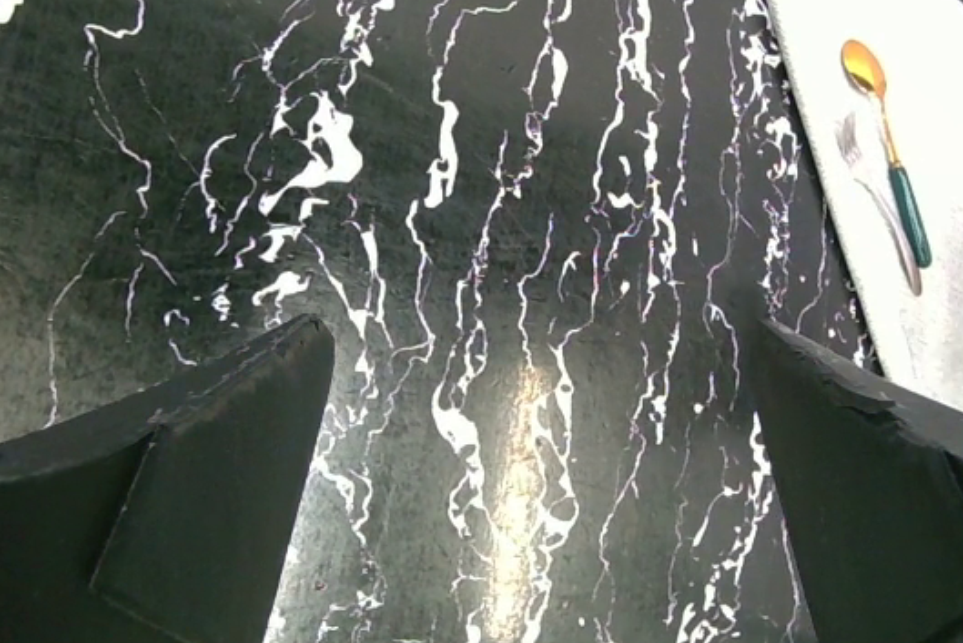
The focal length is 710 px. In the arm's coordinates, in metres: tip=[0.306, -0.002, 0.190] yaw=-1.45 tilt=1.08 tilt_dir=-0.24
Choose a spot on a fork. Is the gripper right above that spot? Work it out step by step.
Fork: pixel (847, 133)
Spot straight below the gripper: (309, 322)
Offset right in the picture: about 0.372 m
Offset up in the picture: about 0.139 m
Picture right, in the arm's axes = (cos(yaw), sin(yaw)) = (cos(-1.45), sin(-1.45)) = (0.121, -0.993)
Picture up, in the arm's axes = (-sin(yaw), cos(yaw)) = (0.993, 0.121)
Move = offset right * picture right + offset up * picture up = 0.372 * (0.121, -0.993) + 0.139 * (0.993, 0.121) = (0.183, -0.353) m
New position = tip + move = (0.306, -0.002) + (0.183, -0.353) = (0.489, -0.355) m
Distance to move = sqrt(0.183^2 + (-0.353)^2) = 0.398 m
Lined up (within 0.02 m)? 0.398 >= 0.02, so no
